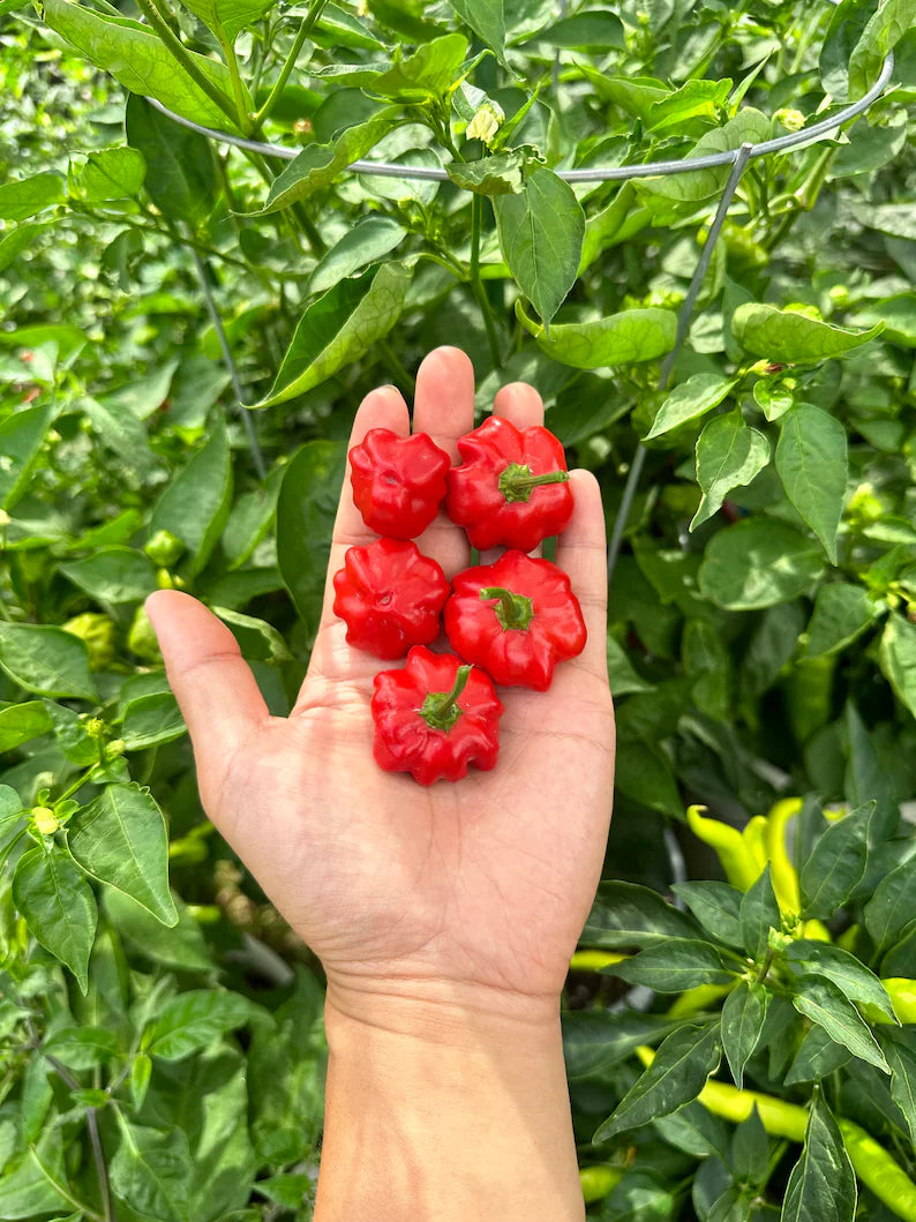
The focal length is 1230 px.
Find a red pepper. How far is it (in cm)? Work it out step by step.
Position in the image: (516, 620)
Edges: (452, 587), (580, 651)
Span in pixels = √((580 - 452)² + (651 - 587)²) = 143 px
Real span ≈ 4.4 cm
Depth = focal length · real span / span in pixels = 1230 · 4.4 / 143 = 37.8 cm
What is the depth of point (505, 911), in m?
0.344
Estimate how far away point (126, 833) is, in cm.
30.5
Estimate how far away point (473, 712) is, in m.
0.364
